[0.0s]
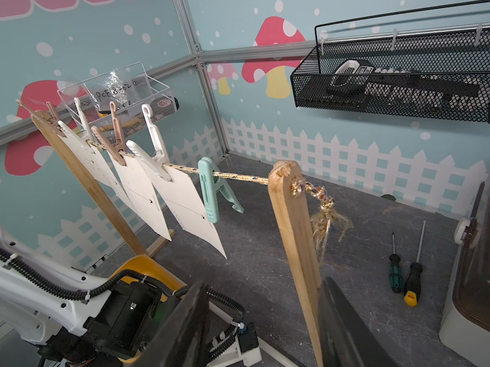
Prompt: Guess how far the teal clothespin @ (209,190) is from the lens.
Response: Approximately 7.8 in.

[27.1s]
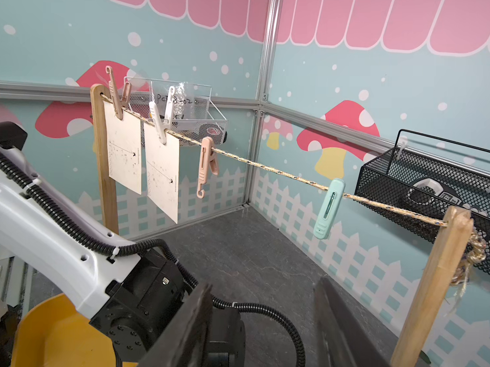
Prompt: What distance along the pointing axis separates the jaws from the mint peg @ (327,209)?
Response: Looks like 4.7 in.

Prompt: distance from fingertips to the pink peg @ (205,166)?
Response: Close to 8.7 in.

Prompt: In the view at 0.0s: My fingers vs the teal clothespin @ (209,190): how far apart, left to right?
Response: Should be 1.8 in to the left.

